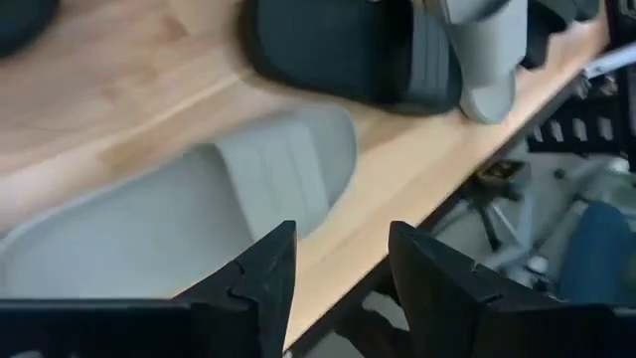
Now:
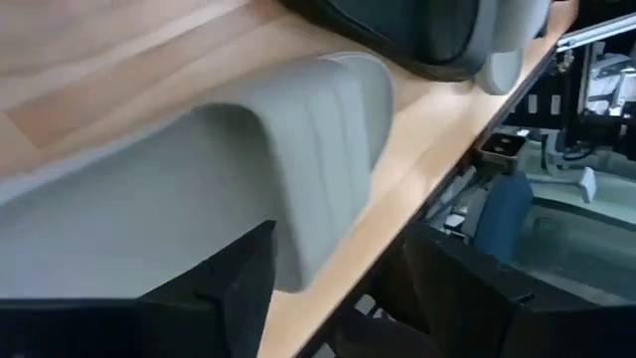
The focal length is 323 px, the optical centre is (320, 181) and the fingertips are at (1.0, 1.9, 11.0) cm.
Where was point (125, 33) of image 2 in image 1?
[160, 107]
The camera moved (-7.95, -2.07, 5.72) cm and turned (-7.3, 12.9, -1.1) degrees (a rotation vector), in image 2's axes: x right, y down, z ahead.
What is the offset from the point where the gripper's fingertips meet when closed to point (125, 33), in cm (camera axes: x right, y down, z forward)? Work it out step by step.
In image 1: (160, 107)
Lens distortion: small
Corrected for the turn = (160, 107) rotated by (7.3, -12.9, 1.1) degrees = (48, 41)
Disparity in x = 48 − 125 = -77 px
Pixels from centre = 48 − 320 = -272 px
Depth = (focal length × move right − pixels from centre × move ahead) ÷ disparity = (323 × (-7.95) − (-272) × 5.72) ÷ (-77) = (-2567.85 − (-1555.84)) ÷ (-77) = -1012.01 ÷ (-77) = 13.1 cm
Right of the camera = (x − centre x) × depth ÷ focal length = (125 − 320) × 13.1 ÷ 323 = -7.9 cm
Down from the camera = (y − centre y) × depth ÷ focal length = (33 − 181) × 13.1 ÷ 323 = -6.0 cm
From the fingertips = (right, down, depth) − fingertips = (-7.9, -6.0, 13.1) − (1.0, 1.9, 11.0) = (-8.9, -7.9, 2.1) cm
Would the fingertips close on that exact spot? no
